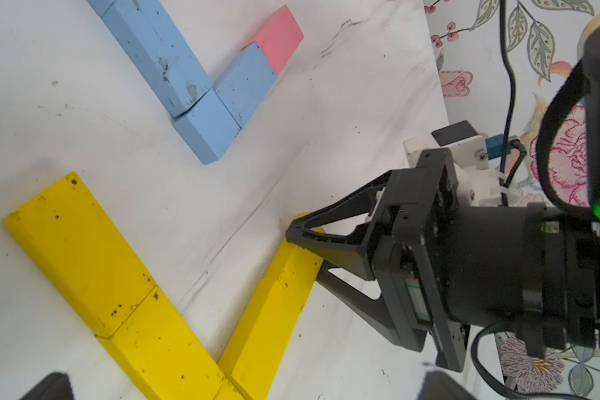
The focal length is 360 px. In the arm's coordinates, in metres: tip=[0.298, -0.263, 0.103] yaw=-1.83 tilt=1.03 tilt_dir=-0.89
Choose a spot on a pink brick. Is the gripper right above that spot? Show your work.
Pink brick: pixel (278, 33)
Spot straight below the gripper: (100, 361)
Error right in the image ≈ 0.103 m
Error up in the image ≈ 0.205 m
Image right, in the arm's axes = (cos(yaw), sin(yaw)) = (cos(-1.83), sin(-1.83)) = (-0.256, -0.967)
Image up, in the arm's axes = (-sin(yaw), cos(yaw)) = (0.967, -0.256)
Move = error right * image right + error up * image up = 0.103 * (-0.256, -0.967) + 0.205 * (0.967, -0.256) = (0.172, -0.152) m
New position = tip + move = (0.298, -0.263) + (0.172, -0.152) = (0.470, -0.415) m
Length of the move = sqrt(0.172^2 + (-0.152)^2) = 0.230 m
Lined up (within 0.02 m)? 0.230 >= 0.02, so no
